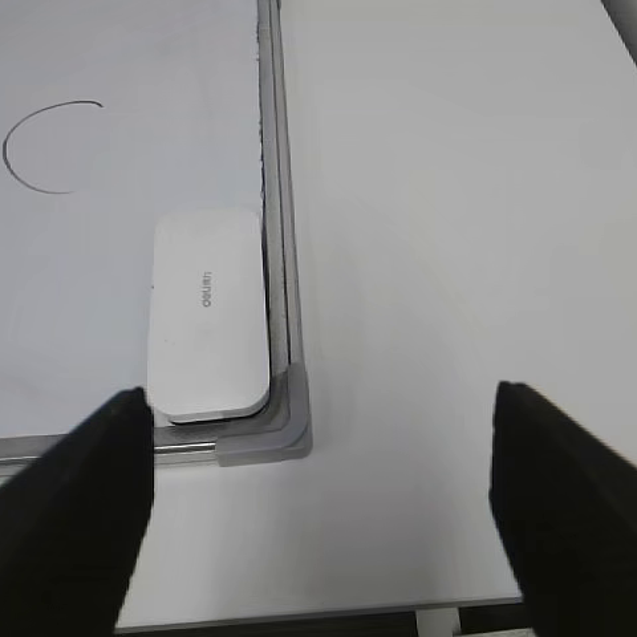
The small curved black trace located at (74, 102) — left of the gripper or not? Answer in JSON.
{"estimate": true}
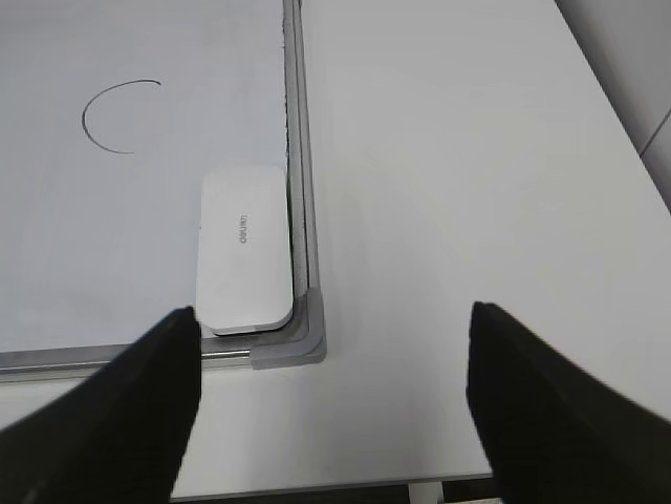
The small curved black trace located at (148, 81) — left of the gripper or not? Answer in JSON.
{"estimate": true}
